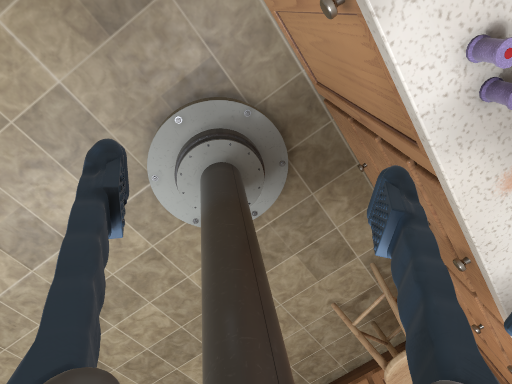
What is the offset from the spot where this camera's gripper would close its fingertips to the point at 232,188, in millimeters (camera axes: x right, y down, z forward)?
(-70, -5, 869)

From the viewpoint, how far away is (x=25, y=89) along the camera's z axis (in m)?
1.143

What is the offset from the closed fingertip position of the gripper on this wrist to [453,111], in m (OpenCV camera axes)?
(0.260, -0.099, 0.276)

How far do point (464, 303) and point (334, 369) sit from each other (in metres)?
1.197

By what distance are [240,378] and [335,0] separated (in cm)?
54.8

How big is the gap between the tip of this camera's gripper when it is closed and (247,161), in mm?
1056

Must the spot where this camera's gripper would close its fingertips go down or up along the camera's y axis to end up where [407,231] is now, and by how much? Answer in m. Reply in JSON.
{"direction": "down", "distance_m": 0.021}

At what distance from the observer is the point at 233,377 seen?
1.673 ft

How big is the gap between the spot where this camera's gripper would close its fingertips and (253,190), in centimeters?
110.9

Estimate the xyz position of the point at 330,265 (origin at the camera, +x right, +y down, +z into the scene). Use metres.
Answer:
(0.367, 0.362, 1.703)

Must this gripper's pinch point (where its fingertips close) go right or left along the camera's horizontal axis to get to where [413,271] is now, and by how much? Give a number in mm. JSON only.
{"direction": "right", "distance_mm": 54}

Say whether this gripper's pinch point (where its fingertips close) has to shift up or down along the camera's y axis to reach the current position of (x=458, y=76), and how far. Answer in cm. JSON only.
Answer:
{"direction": "up", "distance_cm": 13.8}

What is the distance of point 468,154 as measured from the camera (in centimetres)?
48.8

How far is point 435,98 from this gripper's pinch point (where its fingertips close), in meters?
0.368

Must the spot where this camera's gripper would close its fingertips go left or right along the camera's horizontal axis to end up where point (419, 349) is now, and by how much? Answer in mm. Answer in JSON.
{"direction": "right", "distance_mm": 47}

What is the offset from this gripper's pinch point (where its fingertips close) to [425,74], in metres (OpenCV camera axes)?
(0.209, -0.138, 0.247)

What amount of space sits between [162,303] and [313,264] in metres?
0.751

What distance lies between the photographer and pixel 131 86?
118.7 centimetres

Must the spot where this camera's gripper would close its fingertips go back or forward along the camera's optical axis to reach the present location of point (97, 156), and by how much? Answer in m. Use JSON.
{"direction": "back", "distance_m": 0.027}

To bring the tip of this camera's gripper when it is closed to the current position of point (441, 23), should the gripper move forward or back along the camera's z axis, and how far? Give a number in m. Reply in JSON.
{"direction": "forward", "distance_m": 0.222}
